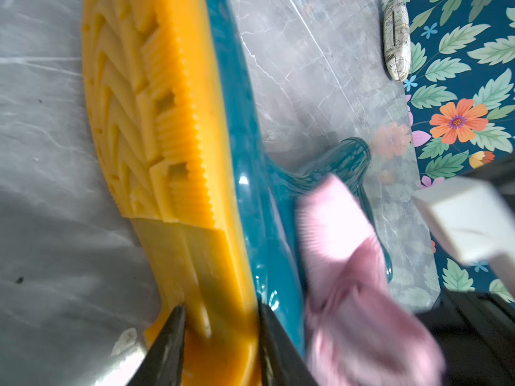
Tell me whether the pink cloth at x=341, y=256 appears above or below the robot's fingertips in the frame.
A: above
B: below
A
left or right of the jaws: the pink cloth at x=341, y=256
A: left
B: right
B
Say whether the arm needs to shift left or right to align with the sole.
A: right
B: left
B
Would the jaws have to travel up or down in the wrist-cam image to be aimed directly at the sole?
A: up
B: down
A
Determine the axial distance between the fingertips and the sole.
8 mm
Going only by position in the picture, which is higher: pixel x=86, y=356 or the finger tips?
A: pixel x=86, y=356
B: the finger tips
B
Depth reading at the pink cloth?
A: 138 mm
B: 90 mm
A
